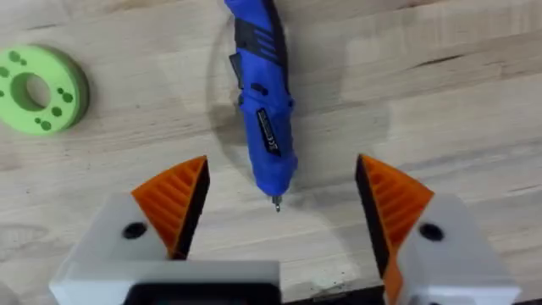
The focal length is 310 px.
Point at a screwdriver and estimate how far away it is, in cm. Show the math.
Pixel: (258, 59)
Edges: (240, 107), (292, 99)
Apparent size = √((292 - 240)² + (107 - 99)²) = 53 px
Real size ≈ 5.1 cm
Distance from the camera = focal length · real size / apparent size = 310 · 5.1 / 53 = 29.8 cm
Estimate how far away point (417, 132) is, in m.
0.352
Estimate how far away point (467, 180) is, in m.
0.372
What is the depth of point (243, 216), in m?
0.373
